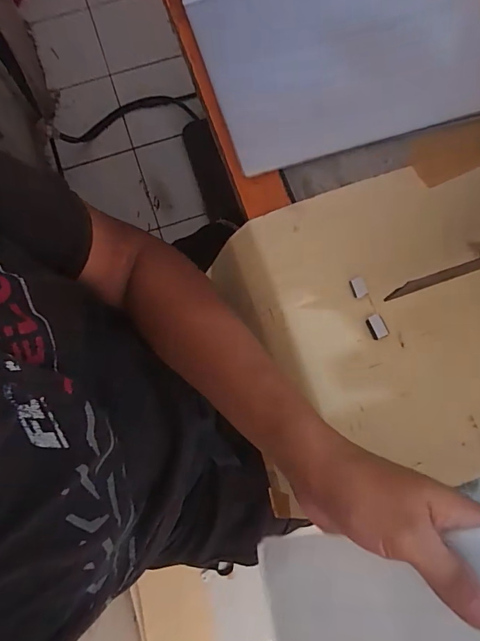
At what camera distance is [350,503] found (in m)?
0.240

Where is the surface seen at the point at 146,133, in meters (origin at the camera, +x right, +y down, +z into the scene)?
(-0.321, -0.641, 1.405)

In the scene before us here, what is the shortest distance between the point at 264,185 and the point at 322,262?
0.103 meters

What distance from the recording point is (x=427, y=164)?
441 mm

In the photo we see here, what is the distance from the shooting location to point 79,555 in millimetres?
263

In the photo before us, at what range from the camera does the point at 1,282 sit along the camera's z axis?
0.775ft

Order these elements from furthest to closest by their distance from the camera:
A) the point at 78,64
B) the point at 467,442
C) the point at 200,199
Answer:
the point at 78,64 > the point at 200,199 > the point at 467,442

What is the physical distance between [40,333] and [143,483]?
0.166 meters

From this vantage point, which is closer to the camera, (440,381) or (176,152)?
(440,381)

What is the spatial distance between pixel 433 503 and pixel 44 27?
1955 mm

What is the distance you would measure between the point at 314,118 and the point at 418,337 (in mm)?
279

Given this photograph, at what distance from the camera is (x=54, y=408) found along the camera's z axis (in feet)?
0.875

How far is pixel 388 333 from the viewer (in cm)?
39.2

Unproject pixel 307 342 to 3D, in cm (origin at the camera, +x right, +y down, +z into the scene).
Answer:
(6.5, 2.1, 39.3)

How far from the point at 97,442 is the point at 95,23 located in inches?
72.88

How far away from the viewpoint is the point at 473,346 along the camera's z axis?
15.49 inches

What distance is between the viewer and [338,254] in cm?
41.5

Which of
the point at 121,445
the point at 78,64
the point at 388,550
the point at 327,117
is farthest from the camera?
the point at 78,64

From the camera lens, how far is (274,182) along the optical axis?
0.429 m

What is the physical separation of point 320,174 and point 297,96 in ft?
0.353

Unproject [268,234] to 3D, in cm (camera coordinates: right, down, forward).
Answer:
(3.0, -8.9, 42.3)

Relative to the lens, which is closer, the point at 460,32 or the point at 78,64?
the point at 460,32

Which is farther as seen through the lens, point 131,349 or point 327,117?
point 327,117
